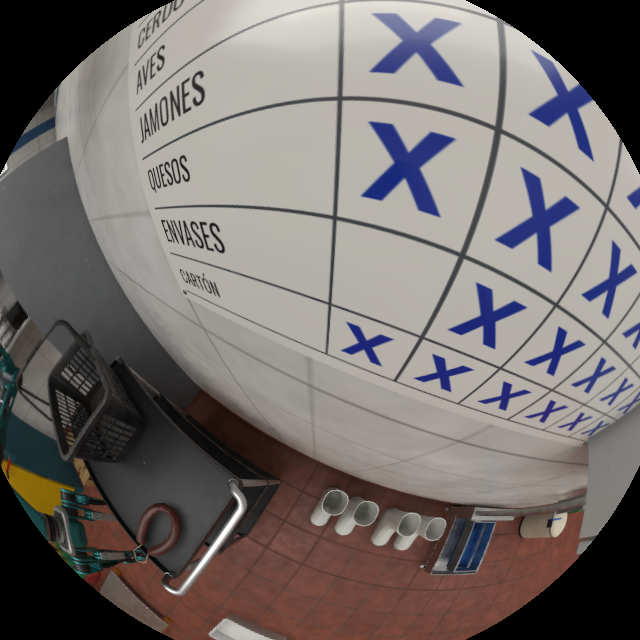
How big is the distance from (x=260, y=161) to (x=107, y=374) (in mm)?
799

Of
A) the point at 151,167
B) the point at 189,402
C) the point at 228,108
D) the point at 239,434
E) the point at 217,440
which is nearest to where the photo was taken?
the point at 228,108

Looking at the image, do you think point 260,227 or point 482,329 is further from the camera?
point 260,227

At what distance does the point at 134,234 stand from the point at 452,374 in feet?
1.431

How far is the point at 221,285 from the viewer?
0.598ft

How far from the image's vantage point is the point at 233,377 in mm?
437

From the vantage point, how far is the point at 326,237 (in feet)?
0.335

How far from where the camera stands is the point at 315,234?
0.340ft

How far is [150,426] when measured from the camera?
0.473 meters

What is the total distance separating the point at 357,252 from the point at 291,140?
64mm

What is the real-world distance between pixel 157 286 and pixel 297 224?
356 millimetres

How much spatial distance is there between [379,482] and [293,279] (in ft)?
3.693

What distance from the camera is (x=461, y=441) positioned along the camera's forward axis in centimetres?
19.0

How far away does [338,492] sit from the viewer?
895 millimetres

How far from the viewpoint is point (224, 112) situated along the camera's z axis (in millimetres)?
66

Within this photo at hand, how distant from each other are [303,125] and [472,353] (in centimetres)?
15.0

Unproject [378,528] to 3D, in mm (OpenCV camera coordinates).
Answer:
(340, 1213, 769)

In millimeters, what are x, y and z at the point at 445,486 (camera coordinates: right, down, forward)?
(383, 508, 423)

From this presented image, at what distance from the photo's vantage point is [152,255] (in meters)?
0.235

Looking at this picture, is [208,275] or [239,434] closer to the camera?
[208,275]

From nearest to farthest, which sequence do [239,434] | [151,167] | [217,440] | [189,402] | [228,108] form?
[228,108]
[151,167]
[217,440]
[239,434]
[189,402]

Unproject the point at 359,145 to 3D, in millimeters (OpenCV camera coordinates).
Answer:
(16, -70, 63)

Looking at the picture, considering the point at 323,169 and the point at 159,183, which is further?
the point at 159,183
